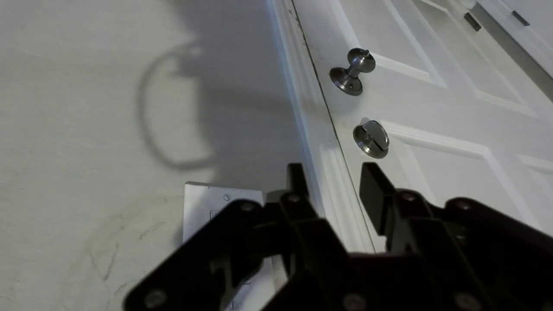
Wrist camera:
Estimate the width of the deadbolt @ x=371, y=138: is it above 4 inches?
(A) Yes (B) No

B

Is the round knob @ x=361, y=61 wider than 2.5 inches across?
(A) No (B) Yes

A

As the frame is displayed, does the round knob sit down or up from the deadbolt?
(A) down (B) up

B

